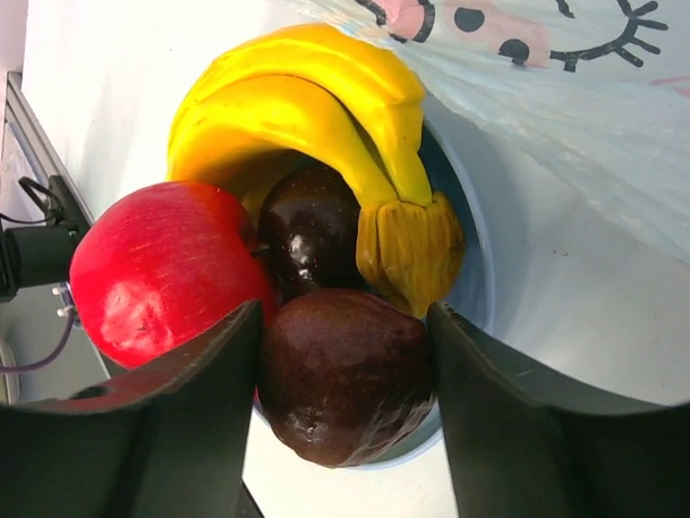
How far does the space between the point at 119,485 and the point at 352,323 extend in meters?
0.07

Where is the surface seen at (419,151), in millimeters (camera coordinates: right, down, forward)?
(29, -42, 173)

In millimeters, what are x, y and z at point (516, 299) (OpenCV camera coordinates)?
(69, 16, 180)

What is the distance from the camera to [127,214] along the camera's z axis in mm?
156

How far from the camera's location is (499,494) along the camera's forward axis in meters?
0.08

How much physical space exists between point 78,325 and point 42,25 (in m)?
0.34

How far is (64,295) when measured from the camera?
533 mm

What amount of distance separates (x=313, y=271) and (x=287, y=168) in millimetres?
47

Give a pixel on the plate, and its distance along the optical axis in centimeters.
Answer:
[469,245], 17.6 centimeters

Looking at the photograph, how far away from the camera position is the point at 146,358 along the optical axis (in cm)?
15.0

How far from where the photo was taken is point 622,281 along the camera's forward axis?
0.507ft

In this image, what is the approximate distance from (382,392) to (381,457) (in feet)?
0.31

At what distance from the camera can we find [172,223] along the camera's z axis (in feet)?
0.50

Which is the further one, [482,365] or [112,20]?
[112,20]

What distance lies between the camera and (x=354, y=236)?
162mm

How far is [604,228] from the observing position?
0.16 metres

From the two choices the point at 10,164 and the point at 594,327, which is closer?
the point at 594,327

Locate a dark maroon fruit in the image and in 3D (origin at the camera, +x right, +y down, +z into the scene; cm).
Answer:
(345,375), at (0.0, 3.0, 11.8)

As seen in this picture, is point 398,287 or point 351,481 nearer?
point 398,287
